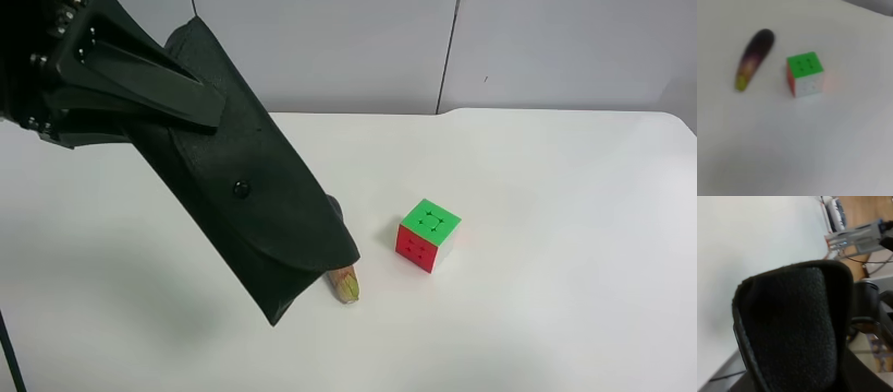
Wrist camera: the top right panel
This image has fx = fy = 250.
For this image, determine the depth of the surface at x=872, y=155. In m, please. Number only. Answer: 0.38
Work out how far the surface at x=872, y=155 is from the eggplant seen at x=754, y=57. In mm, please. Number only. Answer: 273
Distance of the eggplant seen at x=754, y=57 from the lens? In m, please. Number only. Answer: 0.48
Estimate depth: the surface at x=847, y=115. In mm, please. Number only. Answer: 427
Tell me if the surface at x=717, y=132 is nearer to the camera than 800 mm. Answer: yes
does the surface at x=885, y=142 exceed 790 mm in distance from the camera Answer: no
